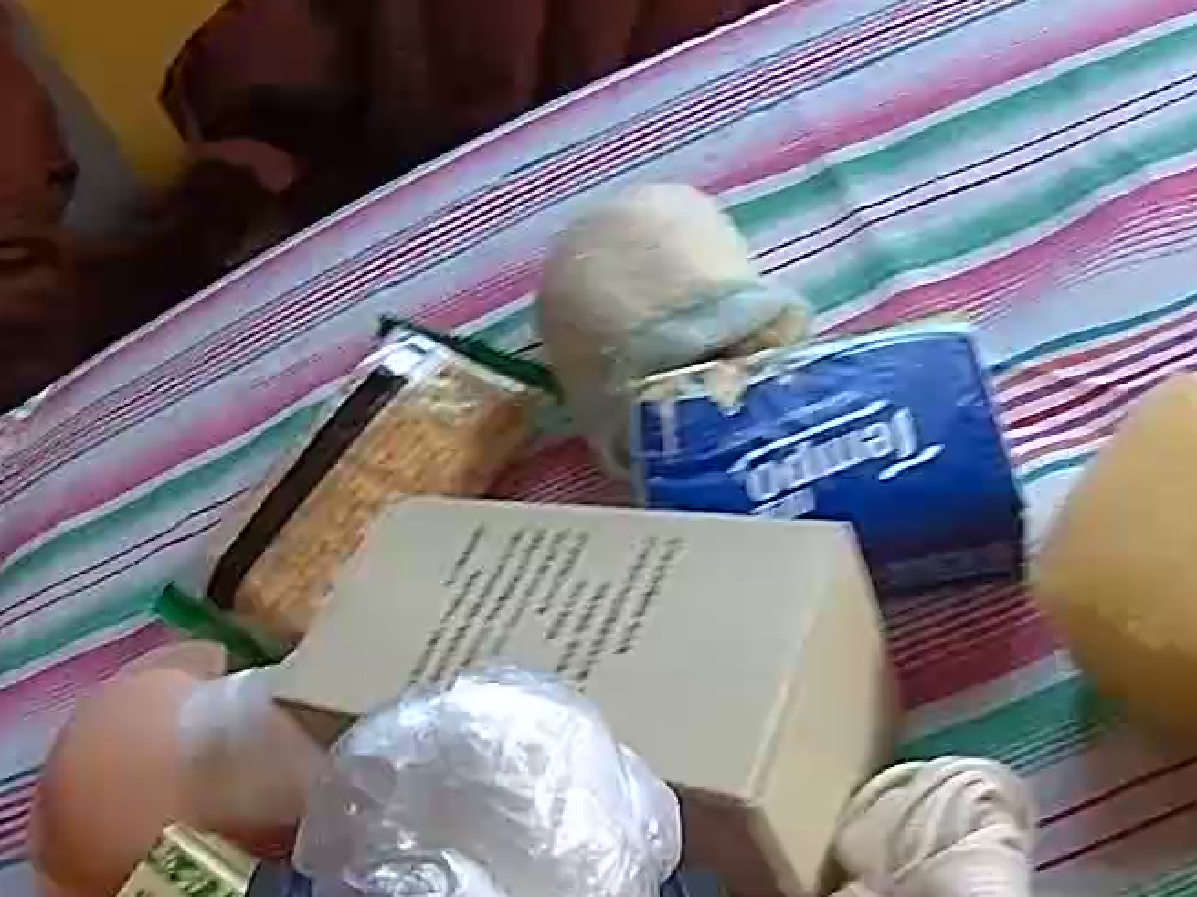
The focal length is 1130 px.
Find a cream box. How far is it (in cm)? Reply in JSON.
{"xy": [633, 656], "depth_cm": 17.5}
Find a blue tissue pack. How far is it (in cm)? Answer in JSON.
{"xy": [830, 459], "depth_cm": 20.7}
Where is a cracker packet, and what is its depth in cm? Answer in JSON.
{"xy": [375, 459], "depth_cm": 28.4}
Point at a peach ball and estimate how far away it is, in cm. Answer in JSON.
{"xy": [117, 766], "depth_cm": 24.6}
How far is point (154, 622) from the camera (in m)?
0.334
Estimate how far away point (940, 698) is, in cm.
19.9
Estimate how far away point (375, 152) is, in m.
0.571
